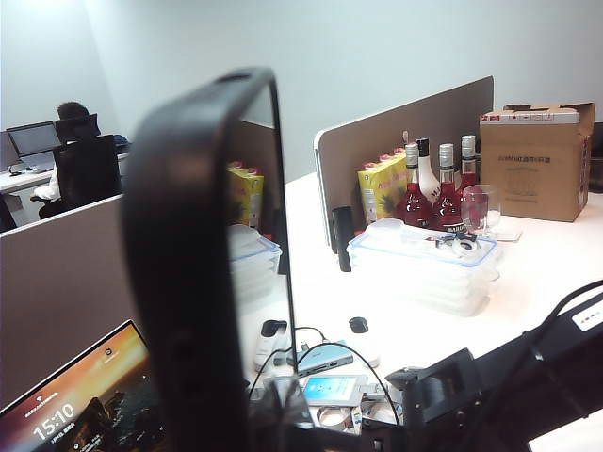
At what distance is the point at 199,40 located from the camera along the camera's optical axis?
10.869 feet

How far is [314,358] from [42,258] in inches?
17.63

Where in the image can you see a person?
[71,112]

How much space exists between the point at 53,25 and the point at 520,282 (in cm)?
469.4

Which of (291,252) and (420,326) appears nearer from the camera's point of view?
(420,326)

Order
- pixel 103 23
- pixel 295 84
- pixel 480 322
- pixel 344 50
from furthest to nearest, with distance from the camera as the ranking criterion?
pixel 103 23 → pixel 295 84 → pixel 344 50 → pixel 480 322

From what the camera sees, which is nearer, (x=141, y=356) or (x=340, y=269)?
(x=141, y=356)

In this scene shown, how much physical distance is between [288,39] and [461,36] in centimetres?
113.2

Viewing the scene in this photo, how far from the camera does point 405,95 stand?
2.363 meters

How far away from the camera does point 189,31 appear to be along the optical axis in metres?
3.359

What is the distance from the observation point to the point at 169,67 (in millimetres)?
3694

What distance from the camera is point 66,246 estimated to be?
0.609m

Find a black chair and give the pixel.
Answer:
(88,169)

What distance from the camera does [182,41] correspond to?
11.339 ft

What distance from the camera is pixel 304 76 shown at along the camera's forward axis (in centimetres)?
278.2

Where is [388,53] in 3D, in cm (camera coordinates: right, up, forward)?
(42.8, 94.2, 232.3)

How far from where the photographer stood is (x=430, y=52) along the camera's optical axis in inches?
85.65

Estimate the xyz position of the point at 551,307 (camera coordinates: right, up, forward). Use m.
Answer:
(0.458, -0.152, 0.814)

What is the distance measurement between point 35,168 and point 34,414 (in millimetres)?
3749

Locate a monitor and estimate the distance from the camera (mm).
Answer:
(33, 138), 3556 mm

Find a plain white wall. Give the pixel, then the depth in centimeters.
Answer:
(330, 48), 256.0 centimeters
